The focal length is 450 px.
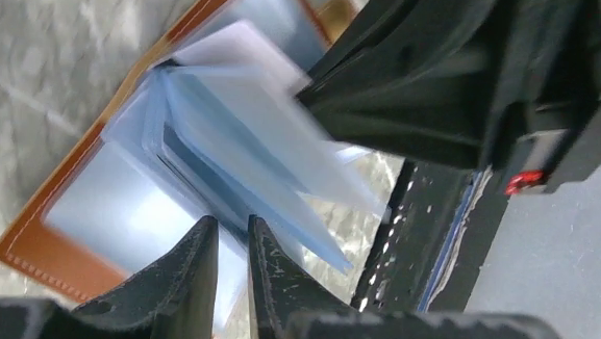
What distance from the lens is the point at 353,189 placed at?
0.160m

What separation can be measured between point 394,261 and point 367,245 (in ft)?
0.103

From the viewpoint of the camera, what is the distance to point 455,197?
0.319 metres

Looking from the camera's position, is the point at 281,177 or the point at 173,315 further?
the point at 281,177

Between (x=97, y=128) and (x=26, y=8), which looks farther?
(x=97, y=128)

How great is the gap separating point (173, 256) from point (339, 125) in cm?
8.9

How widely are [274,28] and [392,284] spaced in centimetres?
19.9

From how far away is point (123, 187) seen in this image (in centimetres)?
17.3

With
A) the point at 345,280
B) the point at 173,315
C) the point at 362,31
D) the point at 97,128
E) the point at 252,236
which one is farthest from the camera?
the point at 345,280

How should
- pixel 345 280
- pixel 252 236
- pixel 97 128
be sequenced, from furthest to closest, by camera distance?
pixel 345 280 > pixel 97 128 > pixel 252 236

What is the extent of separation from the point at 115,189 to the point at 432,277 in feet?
0.789

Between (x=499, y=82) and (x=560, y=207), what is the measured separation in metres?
0.355

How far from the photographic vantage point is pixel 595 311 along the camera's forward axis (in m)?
0.558

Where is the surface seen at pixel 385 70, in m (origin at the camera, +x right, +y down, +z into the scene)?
(0.023, -0.028, 0.129)

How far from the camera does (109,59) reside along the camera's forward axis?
0.162m

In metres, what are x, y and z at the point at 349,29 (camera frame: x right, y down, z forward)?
(0.015, -0.045, 0.148)

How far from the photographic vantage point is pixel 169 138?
12.8 centimetres

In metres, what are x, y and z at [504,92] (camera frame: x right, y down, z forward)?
(0.049, -0.019, 0.116)

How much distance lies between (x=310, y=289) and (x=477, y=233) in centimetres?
28.7

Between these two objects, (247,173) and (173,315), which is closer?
(173,315)

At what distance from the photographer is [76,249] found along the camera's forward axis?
0.566 feet

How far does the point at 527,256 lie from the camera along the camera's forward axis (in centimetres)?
40.6

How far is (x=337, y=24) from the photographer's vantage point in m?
0.218
